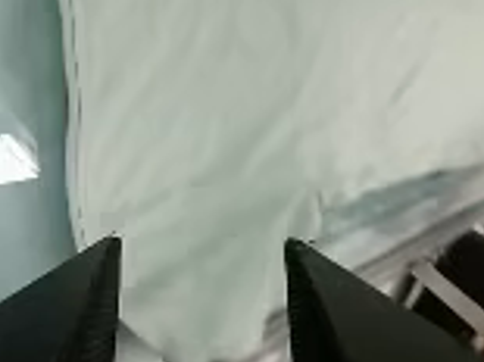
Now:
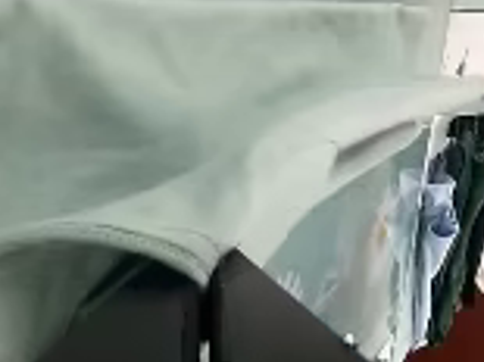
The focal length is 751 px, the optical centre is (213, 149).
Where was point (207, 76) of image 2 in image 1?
out of view
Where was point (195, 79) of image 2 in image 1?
out of view
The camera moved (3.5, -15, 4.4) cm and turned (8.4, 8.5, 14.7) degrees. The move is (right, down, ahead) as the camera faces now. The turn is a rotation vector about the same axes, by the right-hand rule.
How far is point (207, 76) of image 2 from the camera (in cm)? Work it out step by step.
Same point in image 1: out of view, so can't triangulate
Estimated depth ≈ 36.9 cm
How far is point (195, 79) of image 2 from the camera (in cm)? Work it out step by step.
Same point in image 1: out of view, so can't triangulate
Estimated depth ≈ 35.8 cm
